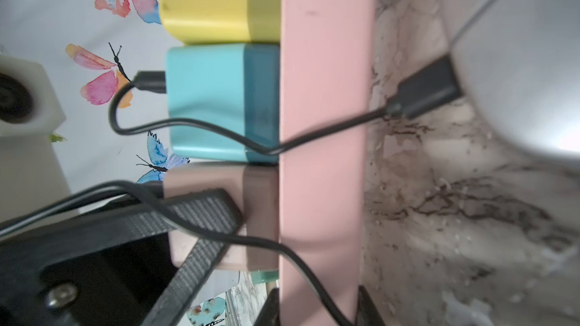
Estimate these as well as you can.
Viewed upside down, would the pink adapter near <260, 200> look higher in the photo than the pink power strip near <322, 79>? yes
Printing this photo line by line beginning at the top, would the pink adapter near <260, 200> start printing later than the pink power strip near <322, 79>? yes
